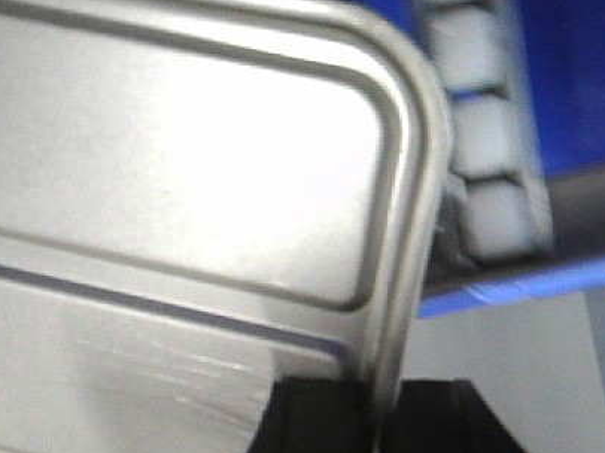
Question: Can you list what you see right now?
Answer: I see a silvery tray-like object with raised ridges, a row of whitish blocks, a blue surface and dark gripper parts at the bottom edge.

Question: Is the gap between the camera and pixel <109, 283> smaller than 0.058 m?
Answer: No

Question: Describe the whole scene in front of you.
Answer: A shiny, silvery panel or tray with rounded corners and raised ridges fills much of the left side, with a bright glare on it. To the upper right, a row of blurry whitish blocks sits against a blue background, and a pale grey surface shows below. Dark gripper parts reach in from the bottom edge.

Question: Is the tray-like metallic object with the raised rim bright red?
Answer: No, it is silvery grey rather than red.

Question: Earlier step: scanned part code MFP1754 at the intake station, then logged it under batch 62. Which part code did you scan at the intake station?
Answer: I scanned part code MFP1754.

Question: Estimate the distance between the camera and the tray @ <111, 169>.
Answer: 0.129 m from the camera.

